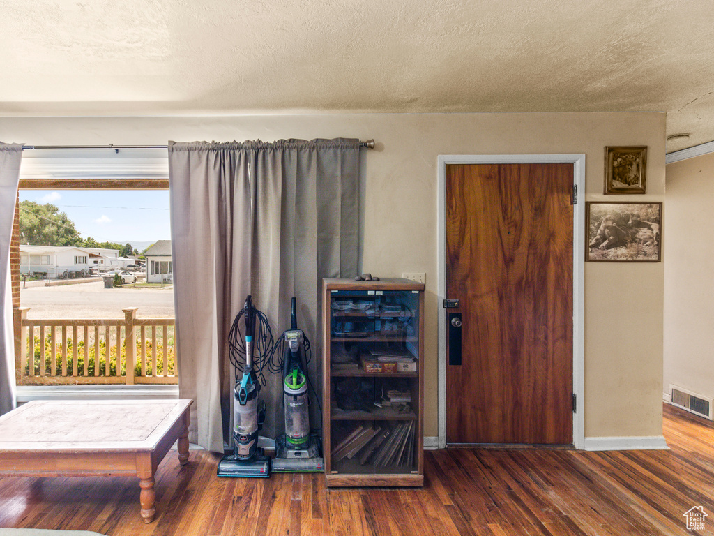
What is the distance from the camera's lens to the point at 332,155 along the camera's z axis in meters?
2.54

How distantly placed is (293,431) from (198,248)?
140cm

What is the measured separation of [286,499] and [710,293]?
3.82m

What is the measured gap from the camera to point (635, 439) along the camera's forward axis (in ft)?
8.41

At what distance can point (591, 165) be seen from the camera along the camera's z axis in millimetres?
2568

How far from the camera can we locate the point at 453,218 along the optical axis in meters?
2.60

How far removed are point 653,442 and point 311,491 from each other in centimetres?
241

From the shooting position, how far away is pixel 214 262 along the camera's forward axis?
8.18 ft

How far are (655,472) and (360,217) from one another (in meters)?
2.51

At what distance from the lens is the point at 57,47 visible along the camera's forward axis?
1798mm

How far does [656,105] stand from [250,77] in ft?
8.81

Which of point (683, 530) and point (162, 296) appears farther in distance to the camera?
point (162, 296)

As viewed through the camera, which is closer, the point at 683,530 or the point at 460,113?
the point at 683,530

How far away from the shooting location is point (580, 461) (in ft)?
7.93

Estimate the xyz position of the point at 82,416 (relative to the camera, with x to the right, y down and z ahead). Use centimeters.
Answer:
(-167, 90, 221)

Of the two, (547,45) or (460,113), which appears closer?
(547,45)

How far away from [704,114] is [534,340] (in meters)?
2.05

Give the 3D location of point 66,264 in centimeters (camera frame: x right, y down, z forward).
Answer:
(-224, -2, 280)

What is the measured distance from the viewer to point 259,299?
8.34 feet

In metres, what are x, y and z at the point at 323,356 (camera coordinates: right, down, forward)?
(-0.22, 0.59, 2.40)

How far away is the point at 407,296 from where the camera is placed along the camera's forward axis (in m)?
2.15
